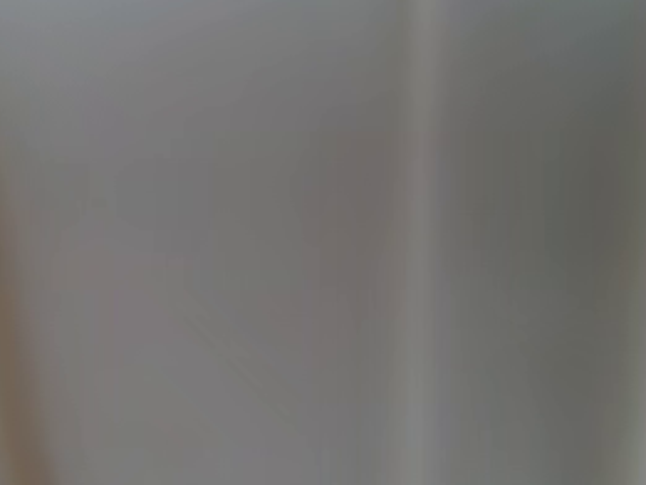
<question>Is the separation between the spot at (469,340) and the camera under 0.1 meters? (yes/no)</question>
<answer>Yes.</answer>
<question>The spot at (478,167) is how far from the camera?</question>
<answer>Roughly 0.06 meters.</answer>
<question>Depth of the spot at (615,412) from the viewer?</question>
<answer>Roughly 0.06 meters.</answer>
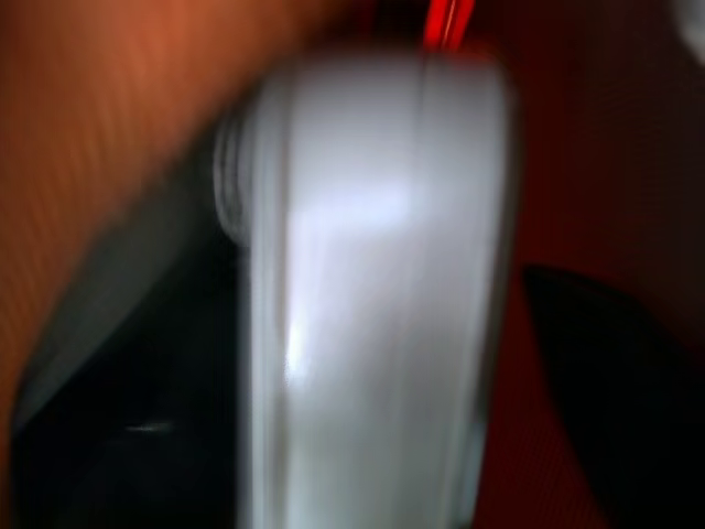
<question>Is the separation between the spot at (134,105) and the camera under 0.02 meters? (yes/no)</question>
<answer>No.</answer>
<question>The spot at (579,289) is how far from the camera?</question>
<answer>Roughly 0.08 meters.</answer>
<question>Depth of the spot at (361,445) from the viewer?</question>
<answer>Roughly 0.06 meters.</answer>
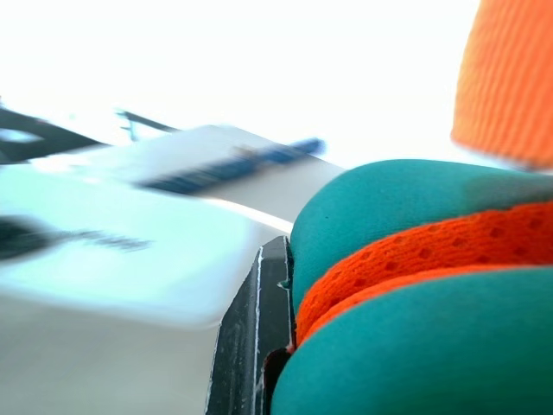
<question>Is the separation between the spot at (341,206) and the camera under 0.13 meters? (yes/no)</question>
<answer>Yes.</answer>
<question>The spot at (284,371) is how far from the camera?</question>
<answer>Roughly 0.06 meters.</answer>
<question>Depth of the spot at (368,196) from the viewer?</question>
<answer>Roughly 0.07 meters.</answer>
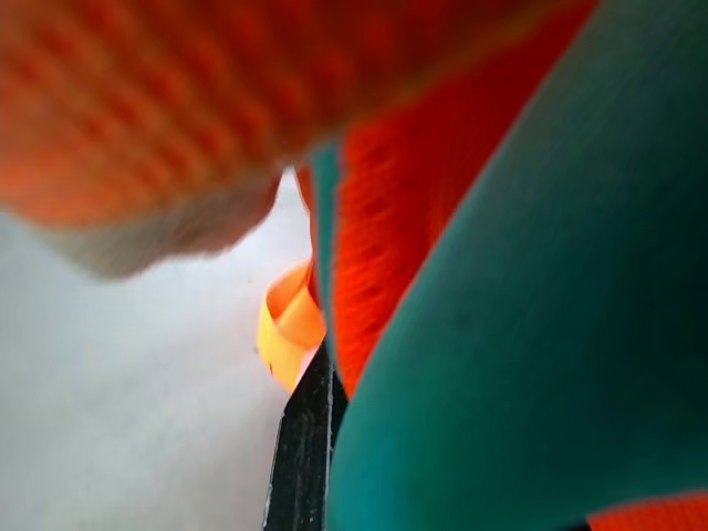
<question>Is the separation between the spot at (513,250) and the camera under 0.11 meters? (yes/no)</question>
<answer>Yes.</answer>
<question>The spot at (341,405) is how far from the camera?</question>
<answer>Roughly 0.07 meters.</answer>
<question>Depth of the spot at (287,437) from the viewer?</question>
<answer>Roughly 0.07 meters.</answer>
